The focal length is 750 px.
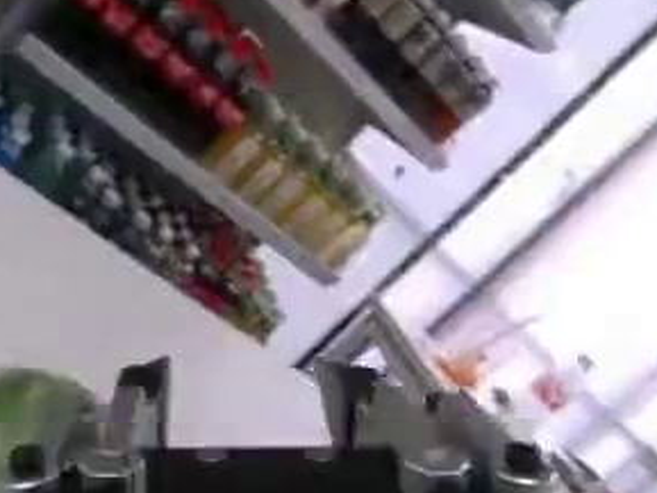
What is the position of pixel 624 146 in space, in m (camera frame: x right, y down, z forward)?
(1.041, -0.366, 2.870)

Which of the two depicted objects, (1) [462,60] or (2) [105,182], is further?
(1) [462,60]

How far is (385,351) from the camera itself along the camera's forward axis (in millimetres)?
1536

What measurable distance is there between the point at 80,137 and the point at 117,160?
0.15m

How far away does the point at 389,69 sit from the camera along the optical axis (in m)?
1.60

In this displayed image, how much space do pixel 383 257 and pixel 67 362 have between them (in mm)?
2181

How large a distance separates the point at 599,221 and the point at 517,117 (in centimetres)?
72.5

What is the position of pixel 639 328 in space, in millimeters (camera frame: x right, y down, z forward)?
(1293, 337, 3448)

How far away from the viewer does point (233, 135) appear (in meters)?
1.47

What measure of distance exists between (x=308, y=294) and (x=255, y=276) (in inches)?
29.64

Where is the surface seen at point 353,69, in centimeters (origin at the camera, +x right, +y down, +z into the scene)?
(4.6, -35.8, 151.8)

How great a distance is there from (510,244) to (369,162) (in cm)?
88.6

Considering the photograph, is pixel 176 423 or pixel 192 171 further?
pixel 192 171

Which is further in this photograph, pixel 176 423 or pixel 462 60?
pixel 462 60

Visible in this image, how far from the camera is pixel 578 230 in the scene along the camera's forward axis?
3.01 m

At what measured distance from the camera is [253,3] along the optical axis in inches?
63.67

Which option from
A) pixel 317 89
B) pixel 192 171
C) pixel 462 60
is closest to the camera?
pixel 192 171

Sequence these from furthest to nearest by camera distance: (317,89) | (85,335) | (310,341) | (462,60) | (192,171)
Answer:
(310,341) → (317,89) → (462,60) → (192,171) → (85,335)

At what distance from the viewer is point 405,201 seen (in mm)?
2504

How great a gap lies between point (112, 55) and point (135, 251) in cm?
39.1

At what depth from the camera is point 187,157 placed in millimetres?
1393

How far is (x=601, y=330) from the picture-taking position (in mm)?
3367

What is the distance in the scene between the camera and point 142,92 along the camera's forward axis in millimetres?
1343
